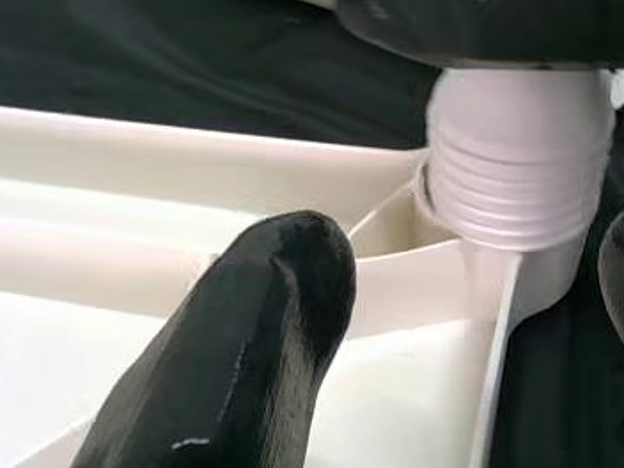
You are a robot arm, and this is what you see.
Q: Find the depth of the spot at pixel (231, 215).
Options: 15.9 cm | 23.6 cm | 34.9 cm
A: 23.6 cm
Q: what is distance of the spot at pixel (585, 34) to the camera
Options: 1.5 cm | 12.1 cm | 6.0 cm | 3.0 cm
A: 12.1 cm
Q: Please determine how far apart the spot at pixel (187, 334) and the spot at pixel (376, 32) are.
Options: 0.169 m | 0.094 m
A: 0.094 m
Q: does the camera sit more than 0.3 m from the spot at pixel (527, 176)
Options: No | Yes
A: No
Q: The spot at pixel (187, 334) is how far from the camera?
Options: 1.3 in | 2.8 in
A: 2.8 in
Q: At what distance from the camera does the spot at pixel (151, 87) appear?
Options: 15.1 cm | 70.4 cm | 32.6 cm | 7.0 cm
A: 32.6 cm
